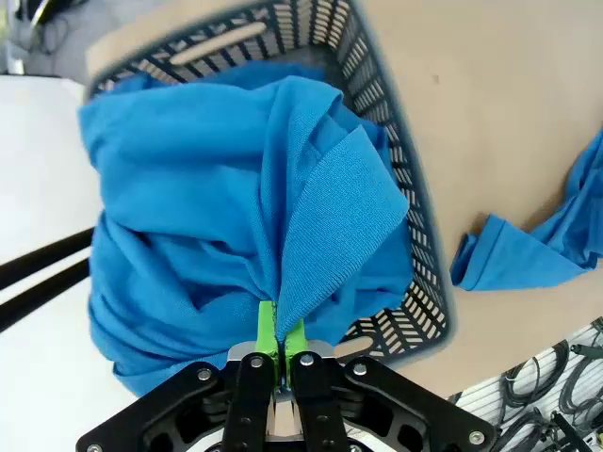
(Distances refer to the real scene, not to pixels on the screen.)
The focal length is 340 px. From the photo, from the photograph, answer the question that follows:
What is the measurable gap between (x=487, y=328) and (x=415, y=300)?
157 millimetres

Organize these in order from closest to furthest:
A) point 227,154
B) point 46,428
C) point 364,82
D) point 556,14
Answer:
point 227,154
point 364,82
point 556,14
point 46,428

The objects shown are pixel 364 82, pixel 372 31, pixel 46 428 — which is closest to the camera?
pixel 372 31

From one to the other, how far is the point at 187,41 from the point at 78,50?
1387mm

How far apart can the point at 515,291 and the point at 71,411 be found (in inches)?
26.84

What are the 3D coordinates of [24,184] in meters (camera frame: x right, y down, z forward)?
(-0.656, -0.105, 0.617)

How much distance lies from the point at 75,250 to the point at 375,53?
39.3 centimetres

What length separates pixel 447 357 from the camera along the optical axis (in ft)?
1.296

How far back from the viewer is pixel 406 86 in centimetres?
32.8

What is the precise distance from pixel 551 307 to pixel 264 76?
18.40 inches

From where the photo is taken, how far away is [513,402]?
1.853 ft

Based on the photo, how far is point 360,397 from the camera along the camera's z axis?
99mm

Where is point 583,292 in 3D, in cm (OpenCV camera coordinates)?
(41.8, 9.5, 37.5)

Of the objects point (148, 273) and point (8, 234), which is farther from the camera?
point (8, 234)

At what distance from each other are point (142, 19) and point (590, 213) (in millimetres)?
579

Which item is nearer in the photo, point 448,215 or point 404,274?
point 404,274

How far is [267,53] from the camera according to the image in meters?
0.304

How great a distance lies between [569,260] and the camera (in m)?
0.310

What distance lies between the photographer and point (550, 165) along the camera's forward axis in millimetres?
338

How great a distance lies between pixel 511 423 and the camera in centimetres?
57.7

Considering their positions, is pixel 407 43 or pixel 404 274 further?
pixel 407 43

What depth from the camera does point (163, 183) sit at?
17.2 cm

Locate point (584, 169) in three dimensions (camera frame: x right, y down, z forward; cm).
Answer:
(36.0, -7.5, 32.2)
